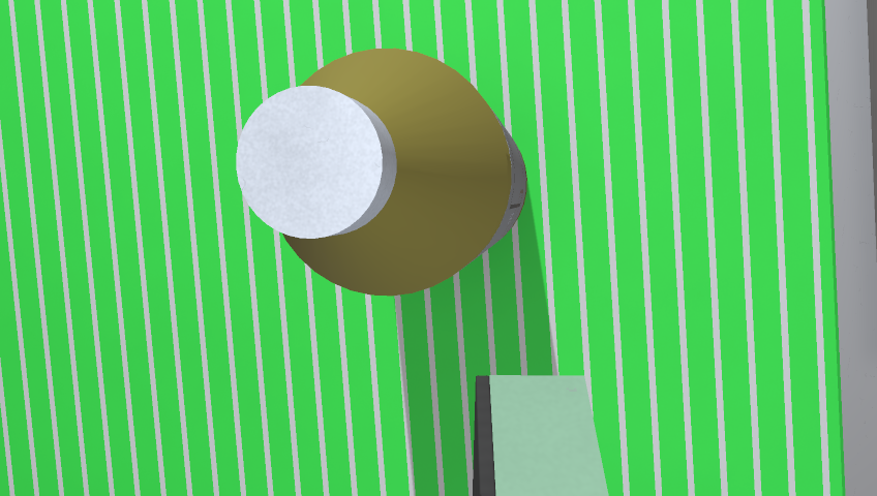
> How much further along its pointing direction must the tool tip go to reach the level of pixel (x=674, y=451) (cm)? Leave out the unit.
17.0
> Report the distance the bottle lies ahead of the fingertips along the gripper's heading. Report lengths in cm. Leave out the unit.
6.2
> how much to nudge the hand left or right for the bottle
Report lengths in cm. Leave out the unit. Positive means left.
-1.4
> Does the TCP fall short of pixel (x=497, y=91) after 50cm along its heading? True or false?
false
> What forward advance puts the fingertips level with pixel (x=820, y=79) (cm)? Leave out the unit.
25.1
> How far do I shift left or right to line up with pixel (x=674, y=451) (cm)? Leave out the unit. Positive means left.
-14.0
